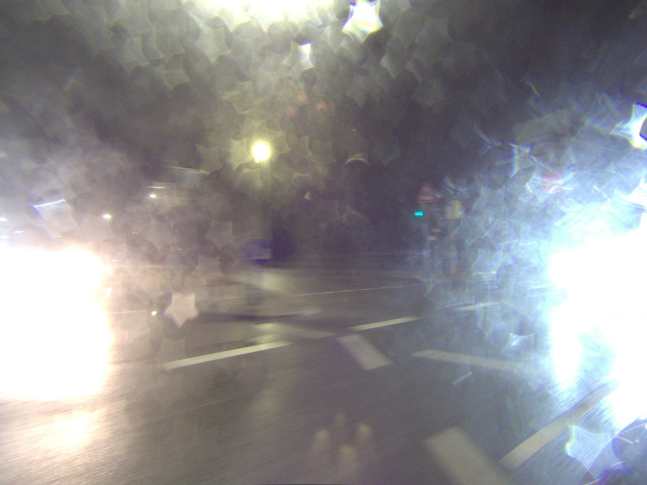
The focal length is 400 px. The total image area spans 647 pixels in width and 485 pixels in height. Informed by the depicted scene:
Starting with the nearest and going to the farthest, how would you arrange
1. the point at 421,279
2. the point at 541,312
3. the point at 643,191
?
1. the point at 541,312
2. the point at 421,279
3. the point at 643,191

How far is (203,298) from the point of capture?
985 cm

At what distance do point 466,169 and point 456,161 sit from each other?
332cm

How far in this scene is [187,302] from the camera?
29.1ft

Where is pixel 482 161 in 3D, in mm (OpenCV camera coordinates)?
(12572, -6231, 32373)

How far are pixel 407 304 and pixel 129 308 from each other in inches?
236

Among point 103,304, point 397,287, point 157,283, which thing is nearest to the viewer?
point 103,304

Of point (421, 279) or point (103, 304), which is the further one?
point (421, 279)

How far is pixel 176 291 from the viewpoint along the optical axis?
10.7 meters

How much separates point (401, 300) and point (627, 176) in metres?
43.4

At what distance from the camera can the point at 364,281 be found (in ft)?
47.4

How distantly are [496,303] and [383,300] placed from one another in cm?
240

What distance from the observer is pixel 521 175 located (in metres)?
16.5

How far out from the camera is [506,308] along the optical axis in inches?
331

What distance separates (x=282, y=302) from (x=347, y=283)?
16.0 ft

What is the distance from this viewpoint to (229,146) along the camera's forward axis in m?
8.25

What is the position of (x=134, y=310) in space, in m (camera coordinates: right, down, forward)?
(-4.00, 1.39, 8.33)

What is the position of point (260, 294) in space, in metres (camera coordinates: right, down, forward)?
(-1.59, 1.27, 10.07)

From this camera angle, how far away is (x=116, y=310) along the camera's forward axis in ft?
27.0

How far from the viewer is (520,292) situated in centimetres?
1042

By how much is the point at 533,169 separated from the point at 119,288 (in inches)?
607

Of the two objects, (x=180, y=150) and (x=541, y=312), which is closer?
(x=541, y=312)

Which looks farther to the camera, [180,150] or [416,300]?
[180,150]
